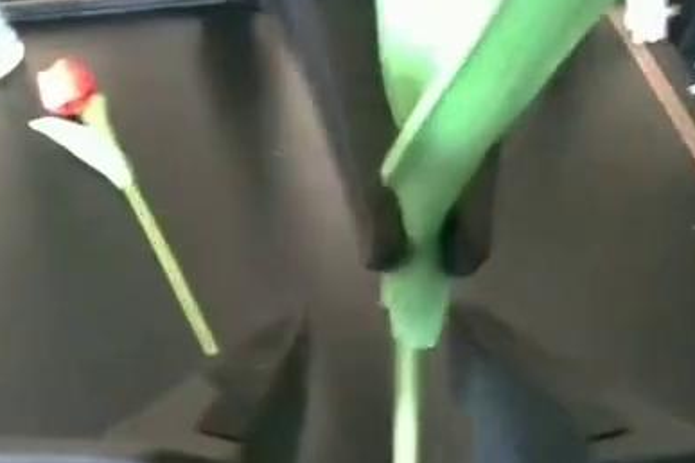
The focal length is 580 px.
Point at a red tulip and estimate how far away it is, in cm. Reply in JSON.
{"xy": [65, 81], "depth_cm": 45.5}
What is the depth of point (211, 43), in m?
0.51
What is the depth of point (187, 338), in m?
0.34
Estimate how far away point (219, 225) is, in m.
0.40
